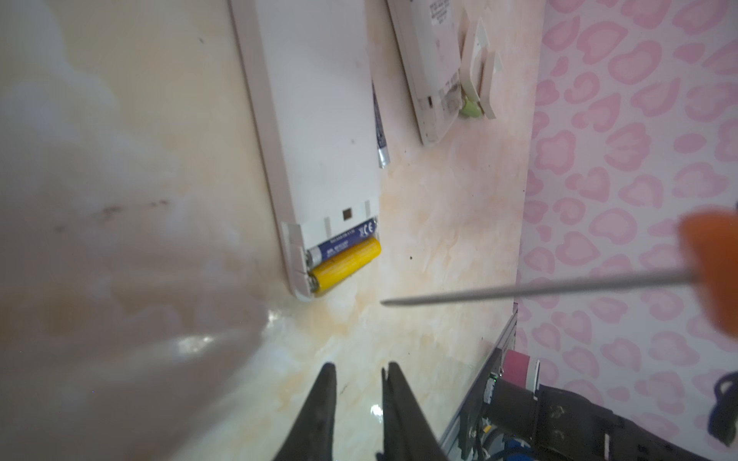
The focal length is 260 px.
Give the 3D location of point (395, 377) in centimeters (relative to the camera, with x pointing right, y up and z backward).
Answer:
(1.2, -4.4, -8.3)

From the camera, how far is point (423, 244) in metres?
0.202

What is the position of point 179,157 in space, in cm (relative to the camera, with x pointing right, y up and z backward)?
(-5.2, 2.0, -7.5)

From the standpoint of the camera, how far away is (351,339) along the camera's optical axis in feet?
0.476

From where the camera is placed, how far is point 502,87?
342mm

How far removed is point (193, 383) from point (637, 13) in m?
0.844

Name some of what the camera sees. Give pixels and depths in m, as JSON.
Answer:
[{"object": "white face-down remote", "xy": [315, 119], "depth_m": 0.094}]

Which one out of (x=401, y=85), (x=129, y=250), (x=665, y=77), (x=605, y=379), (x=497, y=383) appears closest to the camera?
(x=129, y=250)

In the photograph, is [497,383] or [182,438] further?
[497,383]

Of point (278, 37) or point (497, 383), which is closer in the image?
point (278, 37)

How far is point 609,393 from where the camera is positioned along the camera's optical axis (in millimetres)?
567

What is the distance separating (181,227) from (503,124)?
40.7 centimetres

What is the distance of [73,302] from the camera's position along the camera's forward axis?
0.202ft

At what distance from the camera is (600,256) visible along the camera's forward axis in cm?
56.0

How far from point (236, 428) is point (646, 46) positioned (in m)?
0.822

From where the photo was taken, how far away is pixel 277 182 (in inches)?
3.67

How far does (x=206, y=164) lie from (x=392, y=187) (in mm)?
105

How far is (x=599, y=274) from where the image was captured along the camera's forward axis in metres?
0.564
